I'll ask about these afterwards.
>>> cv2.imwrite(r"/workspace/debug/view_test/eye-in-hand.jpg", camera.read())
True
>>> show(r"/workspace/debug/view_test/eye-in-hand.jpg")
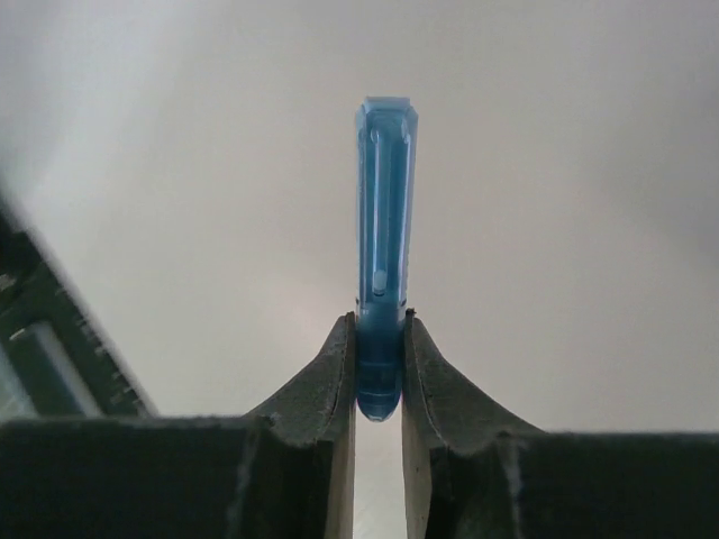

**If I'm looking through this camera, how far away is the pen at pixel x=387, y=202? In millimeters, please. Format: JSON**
{"answer_mm": 107}

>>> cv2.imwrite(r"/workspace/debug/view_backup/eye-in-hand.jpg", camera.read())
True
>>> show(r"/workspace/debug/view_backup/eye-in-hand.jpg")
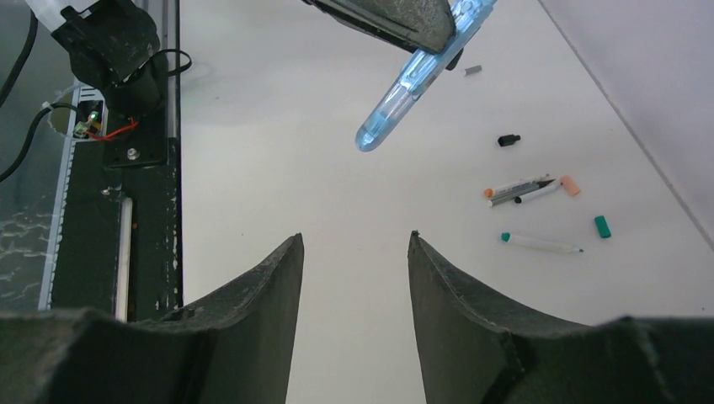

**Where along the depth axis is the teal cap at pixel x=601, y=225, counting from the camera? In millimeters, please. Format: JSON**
{"answer_mm": 497}

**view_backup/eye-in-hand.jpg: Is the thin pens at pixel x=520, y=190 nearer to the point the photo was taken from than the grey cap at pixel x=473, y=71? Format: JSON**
{"answer": true}

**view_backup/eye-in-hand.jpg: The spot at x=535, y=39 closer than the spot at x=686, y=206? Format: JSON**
{"answer": false}

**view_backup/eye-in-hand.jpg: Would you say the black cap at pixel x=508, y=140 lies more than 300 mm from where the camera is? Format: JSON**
{"answer": true}

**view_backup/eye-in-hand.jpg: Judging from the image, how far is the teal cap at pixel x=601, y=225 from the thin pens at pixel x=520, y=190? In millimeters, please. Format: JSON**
{"answer_mm": 120}

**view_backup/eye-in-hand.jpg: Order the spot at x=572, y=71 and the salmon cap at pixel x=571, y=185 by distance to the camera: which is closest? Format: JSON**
{"answer": "salmon cap at pixel x=571, y=185"}

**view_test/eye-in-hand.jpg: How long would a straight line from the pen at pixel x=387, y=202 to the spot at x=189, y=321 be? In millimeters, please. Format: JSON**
{"answer_mm": 318}

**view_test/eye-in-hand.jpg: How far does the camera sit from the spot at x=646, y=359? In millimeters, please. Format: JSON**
{"answer_mm": 230}

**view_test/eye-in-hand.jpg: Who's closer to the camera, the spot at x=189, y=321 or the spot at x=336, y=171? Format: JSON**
{"answer": "spot at x=336, y=171"}

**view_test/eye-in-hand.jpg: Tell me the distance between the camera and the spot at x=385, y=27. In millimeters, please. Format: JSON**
{"answer_mm": 309}

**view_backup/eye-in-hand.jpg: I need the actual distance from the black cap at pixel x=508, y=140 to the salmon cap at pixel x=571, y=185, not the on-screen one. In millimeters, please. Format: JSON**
{"answer_mm": 111}

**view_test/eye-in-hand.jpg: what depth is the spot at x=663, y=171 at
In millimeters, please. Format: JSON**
{"answer_mm": 229}

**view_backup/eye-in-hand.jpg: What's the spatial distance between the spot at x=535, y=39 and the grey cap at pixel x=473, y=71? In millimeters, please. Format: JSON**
{"answer_mm": 183}

